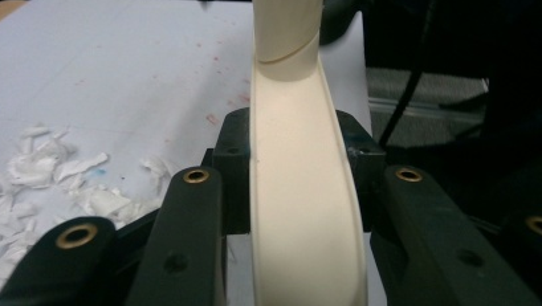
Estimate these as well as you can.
Query: In this photo, does pixel (129, 17) lie less than 20 cm from the point the shot was taken from? Reply YES or NO.
Result: NO
Query: Find the depth of the brush at (302, 211). In cm, please.
Result: 7.3
Query: What's the z-distance of pixel (260, 202) from the camera? In cm, please.
Result: 7.6
Query: What depth does the camera see pixel (290, 137) at? In cm, please.
Result: 8.9
Query: Work out whether pixel (105, 170) or pixel (268, 174) is the more distant one.
Result: pixel (105, 170)
Query: pixel (19, 236) vs pixel (300, 184), which is further away
Result: pixel (19, 236)
